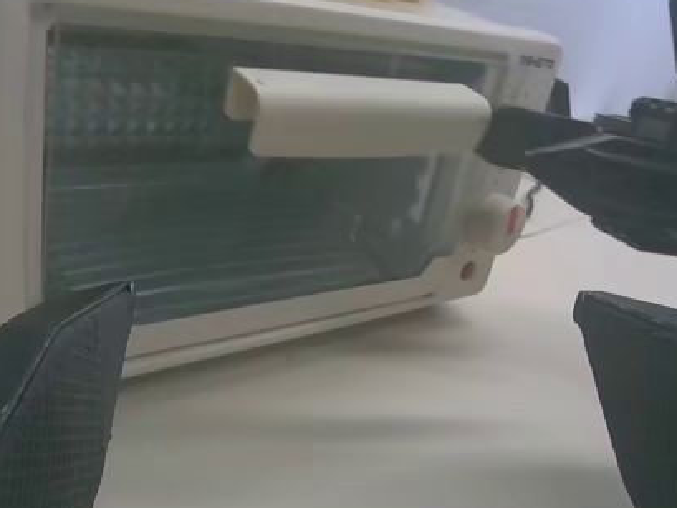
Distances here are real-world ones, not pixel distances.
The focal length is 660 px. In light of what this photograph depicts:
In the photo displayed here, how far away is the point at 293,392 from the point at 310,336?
0.05m

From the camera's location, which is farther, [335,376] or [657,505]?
[335,376]

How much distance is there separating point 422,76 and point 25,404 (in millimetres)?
276

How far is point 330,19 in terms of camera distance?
26.1 cm

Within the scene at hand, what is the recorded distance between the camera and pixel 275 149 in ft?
0.81

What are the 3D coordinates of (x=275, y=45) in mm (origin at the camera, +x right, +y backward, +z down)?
(-25, -260, -83)

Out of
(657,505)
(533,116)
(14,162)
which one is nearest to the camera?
(657,505)

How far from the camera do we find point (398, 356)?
38.2cm

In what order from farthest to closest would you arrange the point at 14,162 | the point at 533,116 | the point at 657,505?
the point at 533,116 → the point at 14,162 → the point at 657,505

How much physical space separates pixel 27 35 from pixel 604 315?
0.19 m

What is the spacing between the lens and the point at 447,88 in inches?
11.93

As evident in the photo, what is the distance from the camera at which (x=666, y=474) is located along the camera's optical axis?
7.8 cm

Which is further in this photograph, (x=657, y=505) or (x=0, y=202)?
(x=0, y=202)

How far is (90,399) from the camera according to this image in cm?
8.0

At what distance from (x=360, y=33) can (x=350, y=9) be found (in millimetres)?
11

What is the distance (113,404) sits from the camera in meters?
0.09

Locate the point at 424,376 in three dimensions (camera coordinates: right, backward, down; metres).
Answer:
(0.048, -0.370, 0.069)

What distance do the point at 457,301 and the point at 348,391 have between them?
13.9 cm

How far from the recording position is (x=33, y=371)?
0.07m

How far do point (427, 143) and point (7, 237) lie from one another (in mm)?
173

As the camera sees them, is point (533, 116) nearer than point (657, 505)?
No

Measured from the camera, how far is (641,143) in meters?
0.26

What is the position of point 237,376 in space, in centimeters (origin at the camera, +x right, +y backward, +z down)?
(-5.2, -33.3, 6.3)
